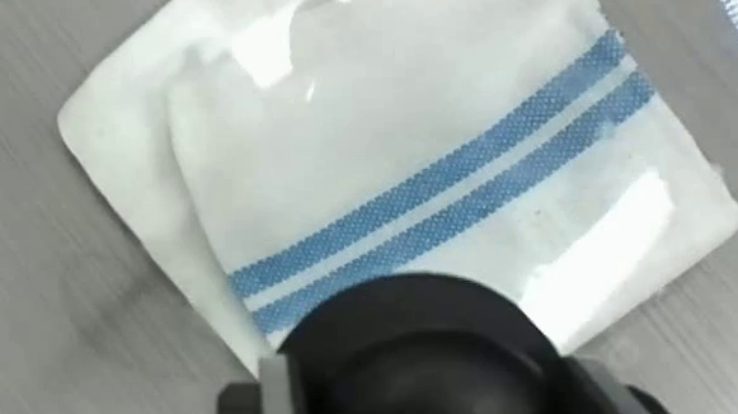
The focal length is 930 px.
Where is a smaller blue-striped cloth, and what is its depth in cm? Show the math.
Location: (436, 131)
Opposite edges: (227, 273), (637, 67)
Apparent size = sqrt((637 - 227)^2 + (273 - 67)^2) = 459 px
Real size ≈ 14.6 cm
Depth = focal length * real size / apparent size = 930 * 14.6 / 459 = 29.6 cm
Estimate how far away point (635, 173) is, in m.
0.294
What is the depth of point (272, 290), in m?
0.315
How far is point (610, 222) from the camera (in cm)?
29.6
